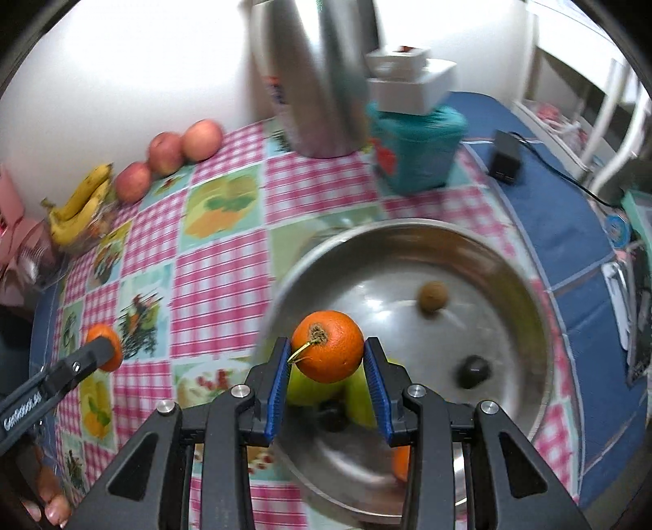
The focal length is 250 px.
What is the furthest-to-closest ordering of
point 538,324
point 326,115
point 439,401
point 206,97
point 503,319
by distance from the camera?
point 206,97, point 326,115, point 503,319, point 538,324, point 439,401

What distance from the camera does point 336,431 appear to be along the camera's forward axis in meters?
0.156

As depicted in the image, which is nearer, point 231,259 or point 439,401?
point 439,401

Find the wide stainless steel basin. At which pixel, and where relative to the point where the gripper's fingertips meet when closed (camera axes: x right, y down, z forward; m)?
[509,277], offset (0.146, -0.039, 0.032)

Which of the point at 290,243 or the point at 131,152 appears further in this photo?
the point at 131,152

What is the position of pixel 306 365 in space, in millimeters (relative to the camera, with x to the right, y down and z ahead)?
(-9, 39, 111)

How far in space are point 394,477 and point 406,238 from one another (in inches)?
7.52

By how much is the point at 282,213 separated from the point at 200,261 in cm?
10.5

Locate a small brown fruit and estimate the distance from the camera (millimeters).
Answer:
[432, 296], 174 millimeters

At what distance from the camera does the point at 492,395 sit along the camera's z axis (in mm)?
150

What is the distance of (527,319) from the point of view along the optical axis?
149mm

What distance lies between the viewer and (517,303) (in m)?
0.157

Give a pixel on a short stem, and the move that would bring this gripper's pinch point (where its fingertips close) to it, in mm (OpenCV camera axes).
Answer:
[303, 347], offset (-11, -7, -21)

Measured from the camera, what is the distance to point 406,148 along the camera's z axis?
0.182 m

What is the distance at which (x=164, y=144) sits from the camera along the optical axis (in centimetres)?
30.4

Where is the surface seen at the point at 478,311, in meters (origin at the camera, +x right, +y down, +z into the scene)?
(0.129, 0.026, 0.180)

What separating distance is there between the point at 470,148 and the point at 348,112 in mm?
170

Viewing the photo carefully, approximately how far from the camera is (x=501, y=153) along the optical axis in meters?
0.201

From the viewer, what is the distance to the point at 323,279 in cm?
19.9

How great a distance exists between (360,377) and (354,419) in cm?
3.0
